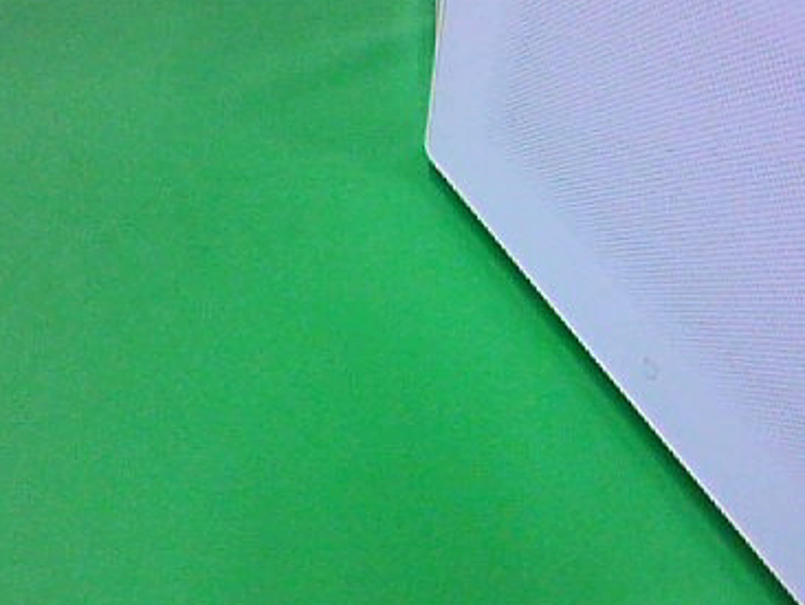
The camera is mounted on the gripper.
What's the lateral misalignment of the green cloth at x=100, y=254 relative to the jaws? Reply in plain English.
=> Approximately 4.8 in to the left.
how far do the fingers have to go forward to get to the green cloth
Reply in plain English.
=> 13.5 in more.
